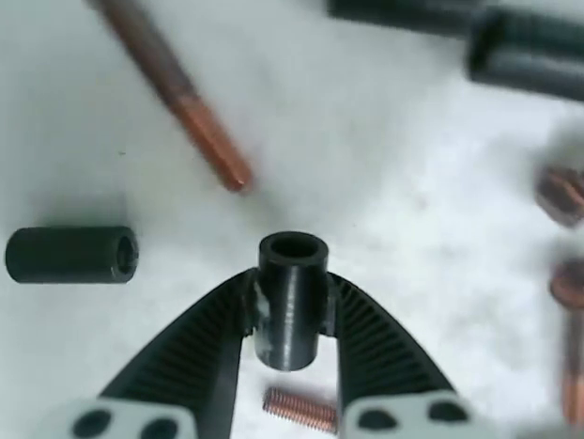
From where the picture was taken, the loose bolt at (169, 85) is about 10.5 cm away.
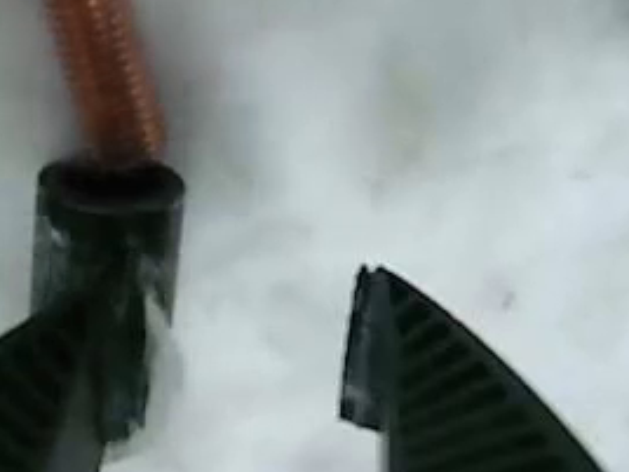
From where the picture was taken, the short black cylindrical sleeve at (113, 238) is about 11.7 cm away.
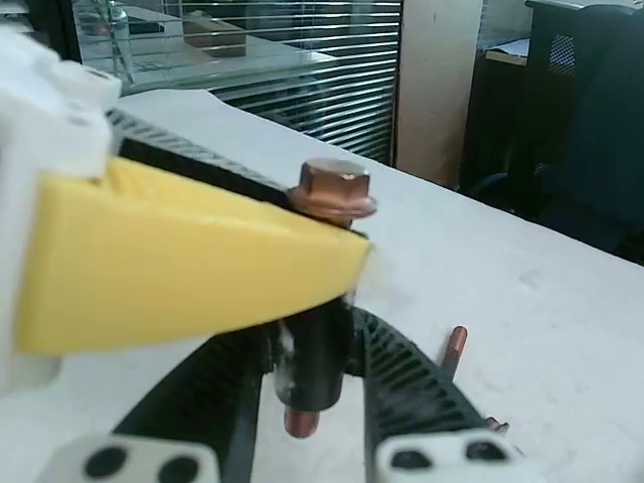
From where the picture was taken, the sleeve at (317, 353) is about 11.7 cm away.
